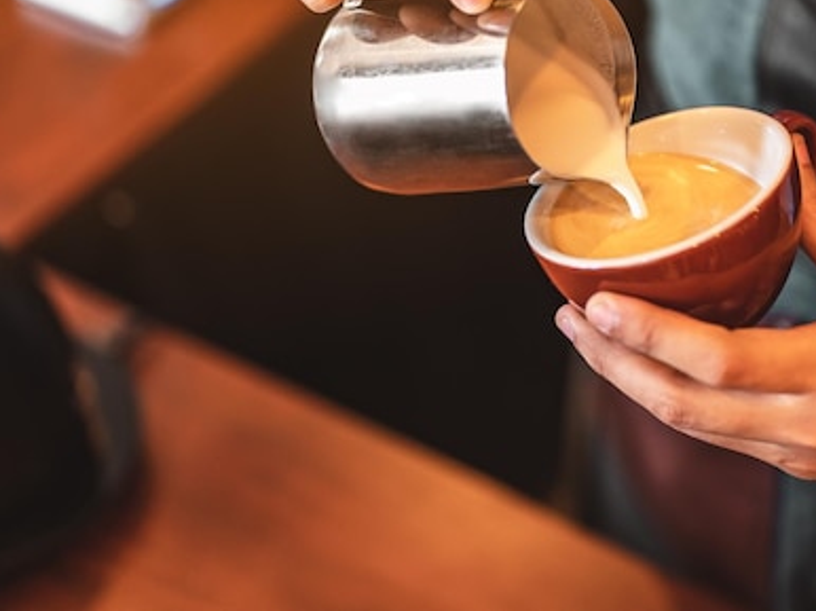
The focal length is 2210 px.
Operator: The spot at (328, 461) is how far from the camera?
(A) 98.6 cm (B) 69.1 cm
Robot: A
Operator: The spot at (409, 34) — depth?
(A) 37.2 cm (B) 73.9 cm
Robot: B
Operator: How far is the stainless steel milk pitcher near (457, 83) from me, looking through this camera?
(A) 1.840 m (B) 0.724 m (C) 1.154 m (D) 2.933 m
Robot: B
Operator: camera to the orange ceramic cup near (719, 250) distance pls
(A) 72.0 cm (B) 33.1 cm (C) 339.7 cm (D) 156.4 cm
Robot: A
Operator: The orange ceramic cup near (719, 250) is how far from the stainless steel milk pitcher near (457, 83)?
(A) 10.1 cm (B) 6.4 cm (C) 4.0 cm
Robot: A
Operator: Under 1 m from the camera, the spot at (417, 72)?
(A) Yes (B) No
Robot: A
